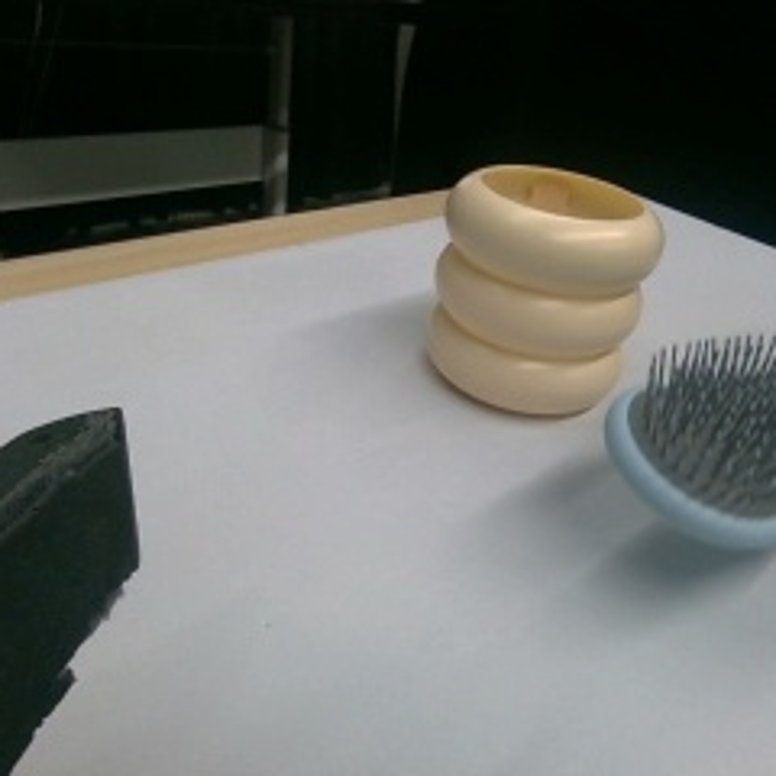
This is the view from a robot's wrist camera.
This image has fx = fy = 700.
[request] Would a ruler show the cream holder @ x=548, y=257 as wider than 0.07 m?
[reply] Yes.
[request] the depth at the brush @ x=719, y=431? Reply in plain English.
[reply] In this image, the depth of the brush @ x=719, y=431 is roughly 0.23 m.
